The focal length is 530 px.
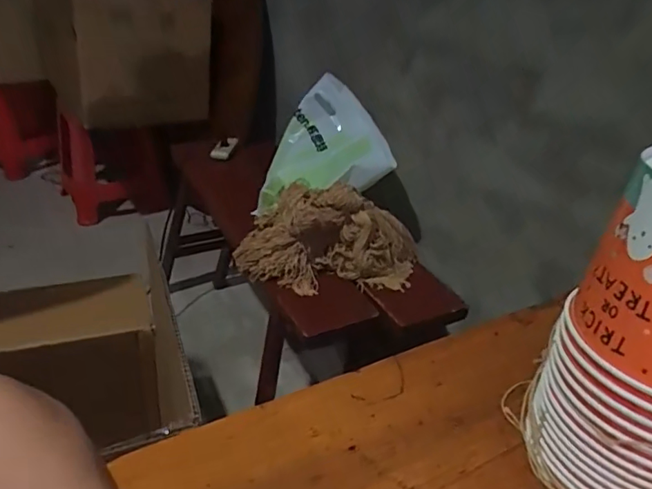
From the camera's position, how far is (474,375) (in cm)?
55.4

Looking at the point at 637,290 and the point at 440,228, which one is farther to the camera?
the point at 440,228

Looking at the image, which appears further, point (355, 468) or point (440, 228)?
point (440, 228)

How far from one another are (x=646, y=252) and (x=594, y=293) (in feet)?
0.188

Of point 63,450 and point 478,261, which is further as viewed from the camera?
point 478,261

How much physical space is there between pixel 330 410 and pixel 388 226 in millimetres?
613

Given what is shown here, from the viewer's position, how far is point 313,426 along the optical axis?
0.481 meters

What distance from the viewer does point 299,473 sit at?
1.445 ft

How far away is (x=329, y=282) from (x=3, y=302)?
673 mm

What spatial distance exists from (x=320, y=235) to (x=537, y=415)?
634mm

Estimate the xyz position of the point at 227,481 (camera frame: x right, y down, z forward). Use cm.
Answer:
(-8.1, 19.6, 43.5)

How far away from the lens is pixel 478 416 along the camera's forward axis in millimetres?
506

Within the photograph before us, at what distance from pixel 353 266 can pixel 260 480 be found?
64.4 centimetres

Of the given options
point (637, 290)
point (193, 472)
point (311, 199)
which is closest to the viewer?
point (637, 290)

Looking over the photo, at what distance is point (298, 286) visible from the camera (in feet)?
3.369

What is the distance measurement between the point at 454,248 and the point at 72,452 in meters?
1.035

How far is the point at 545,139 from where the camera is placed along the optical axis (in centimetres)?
94.5

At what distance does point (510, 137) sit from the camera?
99.0 centimetres

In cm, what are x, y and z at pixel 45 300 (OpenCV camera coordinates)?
(-57.9, 11.5, 108.3)

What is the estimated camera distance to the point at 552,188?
3.251ft

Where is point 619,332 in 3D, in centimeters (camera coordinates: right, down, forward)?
(20.1, 6.0, 36.0)

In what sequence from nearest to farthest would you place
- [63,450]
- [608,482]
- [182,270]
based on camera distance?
[63,450], [608,482], [182,270]

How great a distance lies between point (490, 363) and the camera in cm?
56.6
